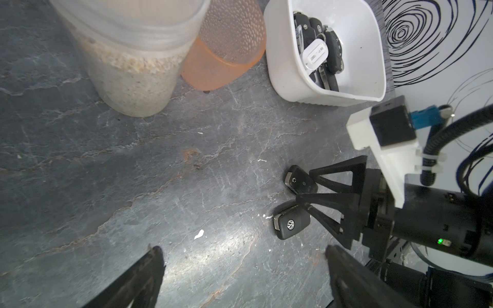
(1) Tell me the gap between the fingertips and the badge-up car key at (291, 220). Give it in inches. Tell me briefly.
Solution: The badge-up car key at (291, 220) is 6 inches away.
